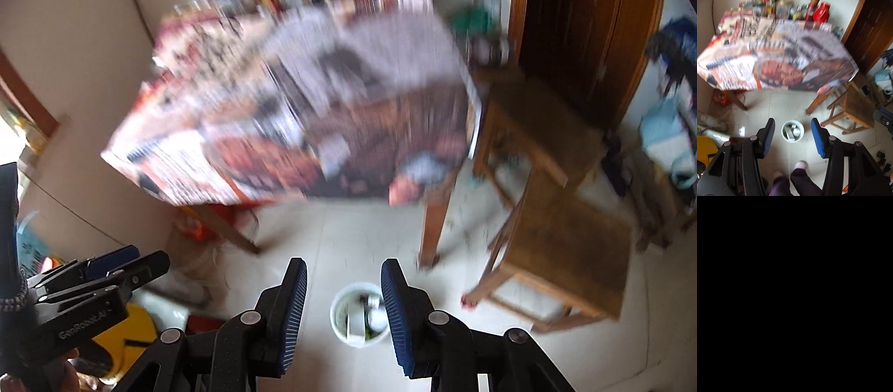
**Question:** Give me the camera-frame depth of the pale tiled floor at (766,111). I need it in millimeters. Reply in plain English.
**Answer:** I'd say 921 millimeters.

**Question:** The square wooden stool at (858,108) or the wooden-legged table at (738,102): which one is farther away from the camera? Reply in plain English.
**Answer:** Farther: the wooden-legged table

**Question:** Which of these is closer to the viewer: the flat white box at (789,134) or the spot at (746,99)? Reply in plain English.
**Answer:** Going with the flat white box at (789,134).

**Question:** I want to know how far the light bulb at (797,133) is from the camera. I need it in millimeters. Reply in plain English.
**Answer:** 772 millimeters.

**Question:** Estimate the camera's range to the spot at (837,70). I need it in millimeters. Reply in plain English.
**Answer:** Somewhere near 315 millimeters.

